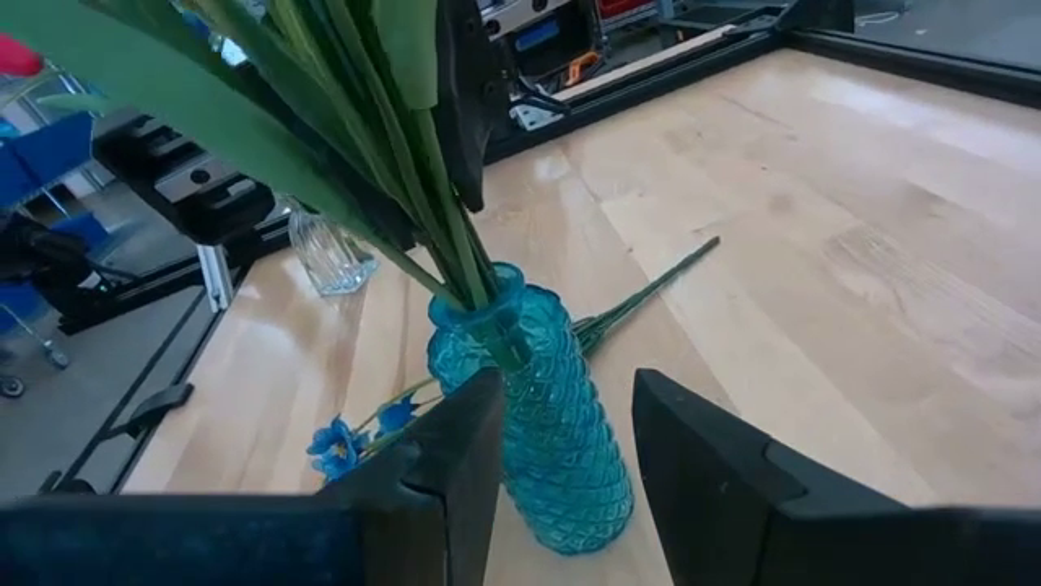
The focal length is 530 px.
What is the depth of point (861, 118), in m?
0.441
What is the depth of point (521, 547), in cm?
24.5
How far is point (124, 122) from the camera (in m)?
0.165
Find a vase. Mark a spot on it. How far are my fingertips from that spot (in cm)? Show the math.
Where the fingertips would meet: pixel (575, 384), depth ≈ 10.9 cm
Vase: pixel (337, 262), depth ≈ 51.3 cm
Ahead = object depth - fingertip depth = 51.3 - 10.9 = 40.4 cm
Right of the fingertips ≈ -19.3 cm
Down from the fingertips ≈ -4.9 cm
Distance = sqrt(ahead^2 + right^2 + down^2) = sqrt(40.4^2 + (-19.3)^2 + (-4.9)^2) = 45.0 cm
